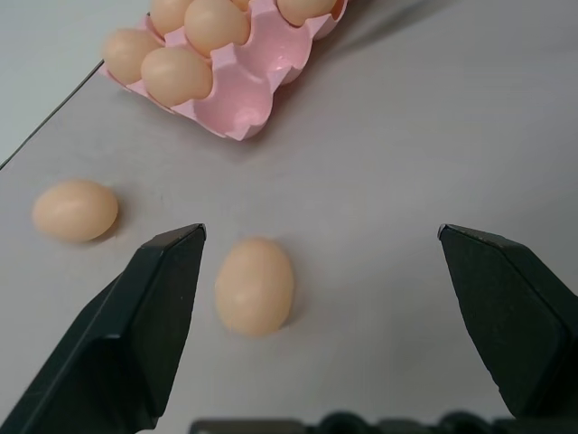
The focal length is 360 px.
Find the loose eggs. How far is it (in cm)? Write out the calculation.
Pixel: (255, 286)
Endpoints: (255, 238), (255, 336)
Apparent span = 336 − 238 = 98 px
Real span ≈ 4.5 cm
Distance from the camera = focal length × real span ÷ apparent span = 360 × 4.5 ÷ 98 = 16.5 cm
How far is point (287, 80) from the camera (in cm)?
22.4
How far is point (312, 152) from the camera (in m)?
0.21
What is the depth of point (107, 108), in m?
0.27
